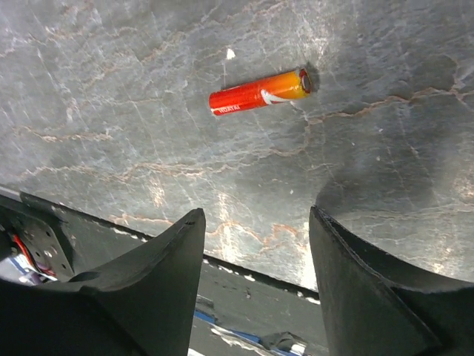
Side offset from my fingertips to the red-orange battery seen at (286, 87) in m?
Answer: Right: 0.011 metres.
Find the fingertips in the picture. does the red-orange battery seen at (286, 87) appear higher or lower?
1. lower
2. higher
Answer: 2
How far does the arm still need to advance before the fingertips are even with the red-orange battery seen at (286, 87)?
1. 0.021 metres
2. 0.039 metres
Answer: 1
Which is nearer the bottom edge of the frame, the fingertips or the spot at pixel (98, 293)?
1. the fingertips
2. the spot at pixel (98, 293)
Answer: 2
